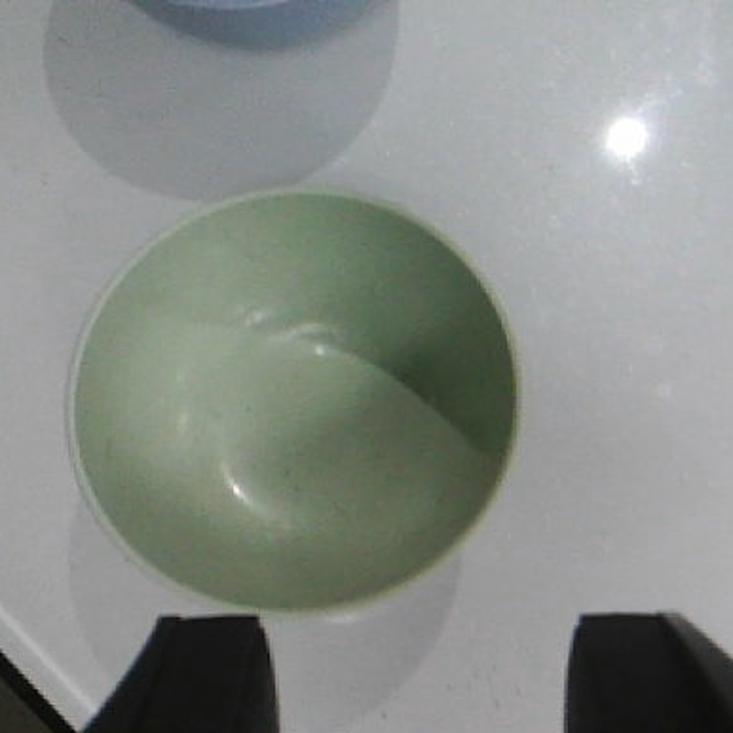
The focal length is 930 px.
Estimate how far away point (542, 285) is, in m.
0.340
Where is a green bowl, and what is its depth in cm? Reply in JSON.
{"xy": [293, 380], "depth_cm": 33.3}
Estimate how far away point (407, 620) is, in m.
0.319
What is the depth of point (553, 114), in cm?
35.2
